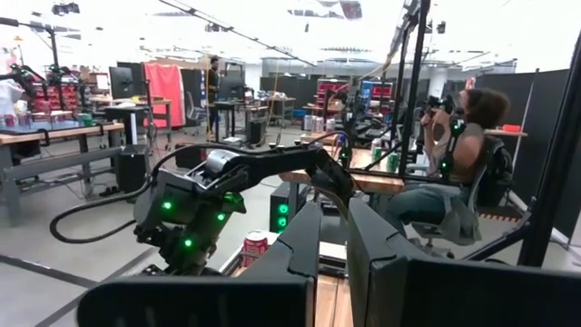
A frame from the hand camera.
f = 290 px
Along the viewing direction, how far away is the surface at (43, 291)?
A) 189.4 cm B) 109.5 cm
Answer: A
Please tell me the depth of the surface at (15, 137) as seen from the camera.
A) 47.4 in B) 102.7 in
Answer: B
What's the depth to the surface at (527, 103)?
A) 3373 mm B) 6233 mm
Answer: A
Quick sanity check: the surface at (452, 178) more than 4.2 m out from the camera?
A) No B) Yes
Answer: A
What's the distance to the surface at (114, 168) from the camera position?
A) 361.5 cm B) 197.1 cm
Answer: A
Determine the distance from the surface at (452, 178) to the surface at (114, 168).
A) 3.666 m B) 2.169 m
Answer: A
